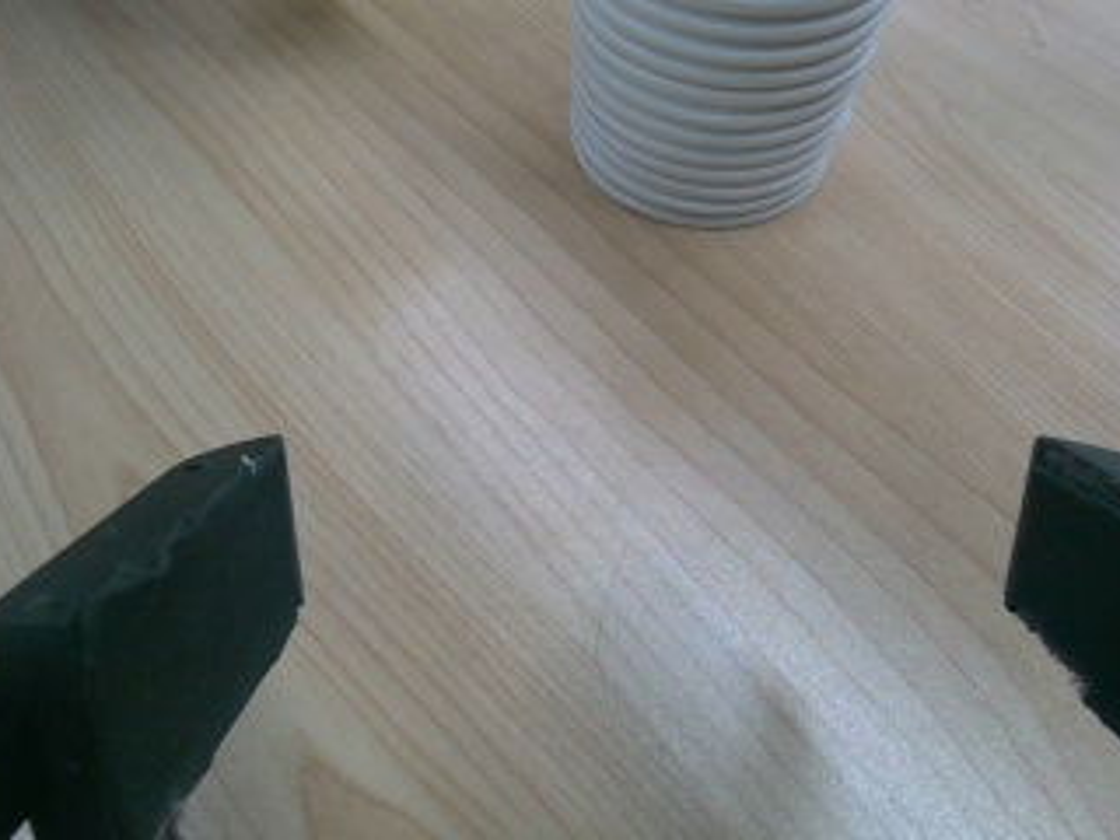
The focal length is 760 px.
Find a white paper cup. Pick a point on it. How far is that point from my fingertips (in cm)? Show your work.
Where the fingertips would meet: pixel (643, 463), depth ~ 11.2 cm
White paper cup: pixel (712, 78), depth ~ 15.7 cm
Ahead = object depth - fingertip depth = 15.7 - 11.2 = 4.5 cm
Right of the fingertips ~ 1.8 cm
Down from the fingertips ~ -7.7 cm
Distance = sqrt(ahead**2 + right**2 + down**2) = sqrt(4.5**2 + 1.8**2 + (-7.7)**2) = 9.1 cm
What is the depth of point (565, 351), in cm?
17.5
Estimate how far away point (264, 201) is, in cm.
19.6
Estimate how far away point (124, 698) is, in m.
0.060
